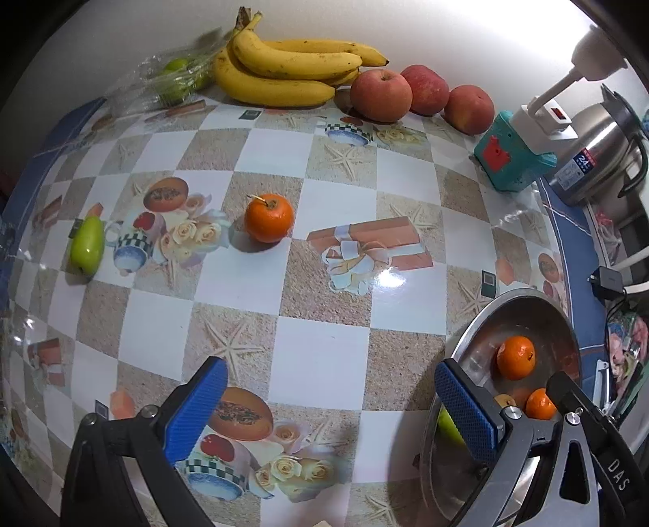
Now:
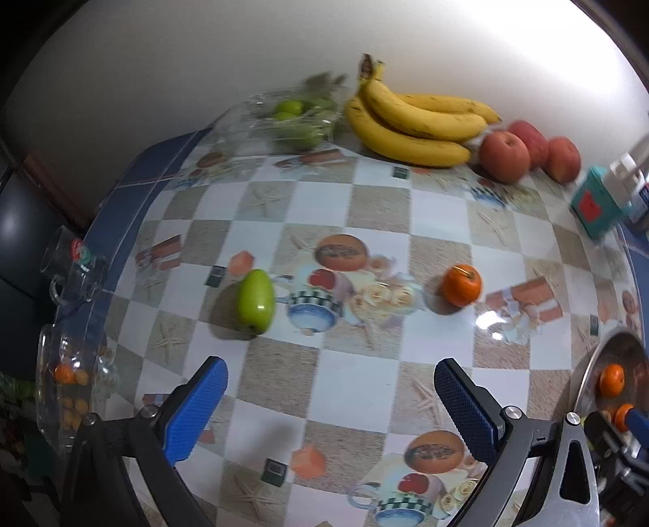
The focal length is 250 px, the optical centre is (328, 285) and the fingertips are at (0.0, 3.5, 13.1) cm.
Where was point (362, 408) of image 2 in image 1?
[159, 351]
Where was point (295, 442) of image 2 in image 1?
[113, 384]
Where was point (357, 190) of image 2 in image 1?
[199, 134]
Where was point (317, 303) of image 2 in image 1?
[135, 244]
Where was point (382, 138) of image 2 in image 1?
[238, 82]
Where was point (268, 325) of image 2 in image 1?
[97, 268]
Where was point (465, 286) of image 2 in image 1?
[261, 217]
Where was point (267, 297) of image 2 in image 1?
[94, 240]
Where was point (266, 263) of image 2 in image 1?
[109, 212]
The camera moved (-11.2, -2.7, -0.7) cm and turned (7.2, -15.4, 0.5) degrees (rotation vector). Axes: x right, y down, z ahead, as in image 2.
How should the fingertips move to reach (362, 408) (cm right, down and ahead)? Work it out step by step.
Same point in image 1: (159, 351)
Lens distortion: too large to triangulate
Estimated depth ≈ 18.2 cm
Right of the camera ≈ 2.7 cm
Down from the camera ≈ 9.9 cm
Offset = (right, down, depth) − fingertips = (2.7, 9.9, 18.2) − (0.0, 3.5, 13.1) = (2.7, 6.4, 5.1) cm
Is that point where the fingertips would close? no
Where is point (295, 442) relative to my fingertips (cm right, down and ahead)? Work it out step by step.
Same point in image 1: (113, 384)
Lens distortion: too large to triangulate
Estimated depth ≈ 17.6 cm
Right of the camera ≈ -2.7 cm
Down from the camera ≈ 13.0 cm
Offset = (right, down, depth) − fingertips = (-2.7, 13.0, 17.6) − (0.0, 3.5, 13.1) = (-2.7, 9.5, 4.5) cm
Is that point where the fingertips would close? no
